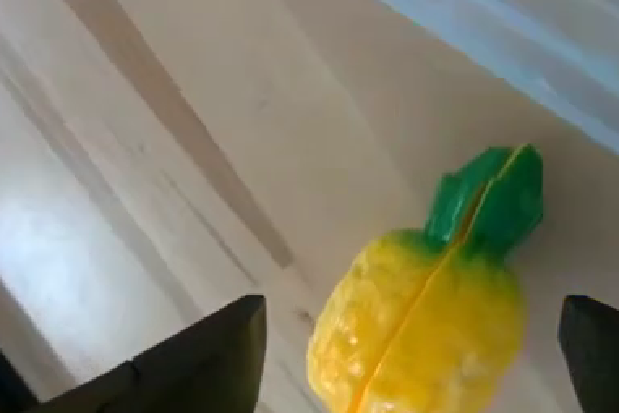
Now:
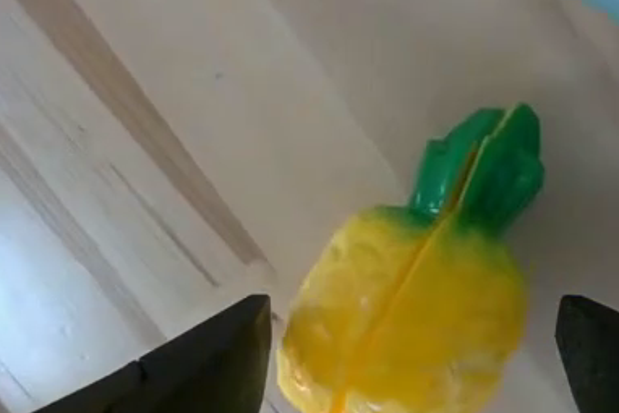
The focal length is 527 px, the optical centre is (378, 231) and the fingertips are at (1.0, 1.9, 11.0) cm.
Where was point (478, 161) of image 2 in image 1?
[484, 199]
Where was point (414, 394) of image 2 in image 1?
[420, 396]
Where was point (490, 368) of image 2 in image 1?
[487, 377]
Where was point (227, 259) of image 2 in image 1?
[266, 262]
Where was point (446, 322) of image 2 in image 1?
[451, 337]
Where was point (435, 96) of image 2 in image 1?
[453, 130]
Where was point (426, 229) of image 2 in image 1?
[437, 256]
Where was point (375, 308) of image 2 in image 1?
[391, 321]
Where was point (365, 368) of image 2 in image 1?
[381, 371]
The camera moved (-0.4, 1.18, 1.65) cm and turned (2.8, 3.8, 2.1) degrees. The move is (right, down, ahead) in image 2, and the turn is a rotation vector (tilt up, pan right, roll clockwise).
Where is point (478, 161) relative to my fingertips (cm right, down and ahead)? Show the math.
Match in image 1: (484, 199)
Lens distortion: small
Corrected for the turn = (484, 199) rotated by (-2.8, -3.8, -2.1) degrees = (447, 222)
Disparity in y = 222 - 161 = 61 px
Pixels from centre = 222 - 231 = -9 px
Depth = (focal length * move down - pixels from centre * move ahead) / disparity = (527 * 1.18 - (-9) * 1.65) / 61 = (621.86 - (-14.85)) / 61 = 636.71 / 61 = 10.4 cm
Right of the camera = (x - centre x) * depth / focal length = (478 - 378) * 10.4 / 527 = 2.0 cm
Down from the camera = (y - centre y) * depth / focal length = (161 - 231) * 10.4 / 527 = -1.4 cm
From the fingertips = (right, down, depth) - fingertips = (2.0, -1.4, 10.4) - (1.0, 1.9, 11.0) = (1.0, -3.3, -0.6) cm
Between the fingers? no
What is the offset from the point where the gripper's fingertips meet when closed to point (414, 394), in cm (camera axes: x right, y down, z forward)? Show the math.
Match in image 1: (420, 396)
Lens distortion: small
Corrected for the turn = (420, 396) rotated by (-2.8, -3.8, -2.1) degrees = (392, 423)
Disparity in y = 423 - 394 = 29 px
Pixels from centre = 423 - 231 = 192 px
Depth = (focal length * move down - pixels from centre * move ahead) / disparity = (527 * 1.18 - 192 * 1.65) / 29 = (621.86 - 316.8) / 29 = 305.06 / 29 = 10.5 cm
Right of the camera = (x - centre x) * depth / focal length = (414 - 378) * 10.5 / 527 = 0.7 cm
Down from the camera = (y - centre y) * depth / focal length = (394 - 231) * 10.5 / 527 = 3.2 cm
From the fingertips = (right, down, depth) - fingertips = (0.7, 3.2, 10.5) - (1.0, 1.9, 11.0) = (-0.3, 1.3, -0.5) cm
Between the fingers? maybe
